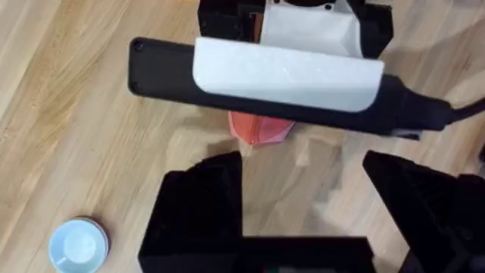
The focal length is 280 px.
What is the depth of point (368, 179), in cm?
39.1
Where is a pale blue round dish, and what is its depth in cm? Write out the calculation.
Pixel: (78, 243)
Opposite edges: (48, 245), (108, 245)
Apparent size = 108 - 48 = 60 px
Real size ≈ 8.3 cm
Distance from the camera = focal length × real size / apparent size = 280 × 8.3 / 60 = 38.7 cm
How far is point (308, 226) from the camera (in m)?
0.391
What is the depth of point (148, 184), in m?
0.396
